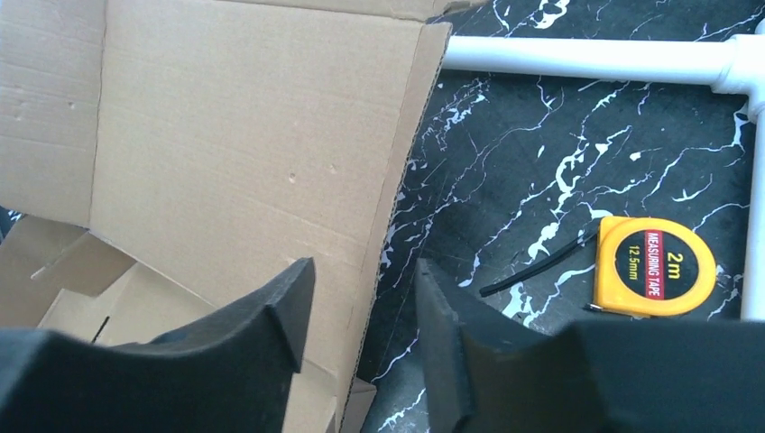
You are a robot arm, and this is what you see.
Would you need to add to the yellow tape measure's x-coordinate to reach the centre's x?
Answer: No.
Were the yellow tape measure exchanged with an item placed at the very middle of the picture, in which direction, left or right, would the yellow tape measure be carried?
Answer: Left.
